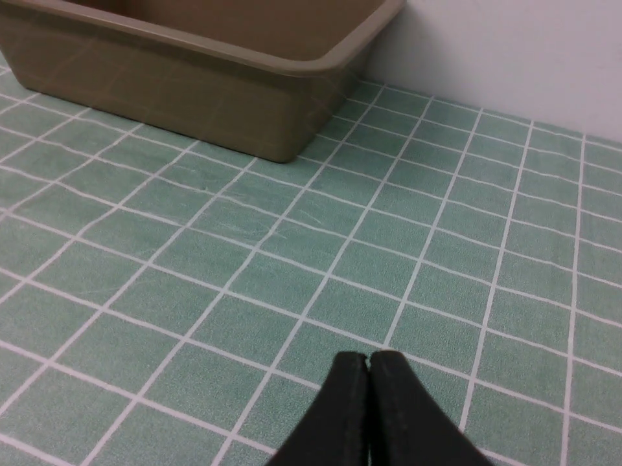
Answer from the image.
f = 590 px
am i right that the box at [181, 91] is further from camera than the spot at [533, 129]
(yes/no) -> no
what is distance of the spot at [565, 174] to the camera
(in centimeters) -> ~47.3 centimeters
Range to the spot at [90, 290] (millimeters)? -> ~328 millimeters
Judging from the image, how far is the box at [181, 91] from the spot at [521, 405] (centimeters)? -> ~30.6 centimeters
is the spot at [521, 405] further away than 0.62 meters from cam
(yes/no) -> no
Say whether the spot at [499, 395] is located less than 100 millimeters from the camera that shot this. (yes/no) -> no
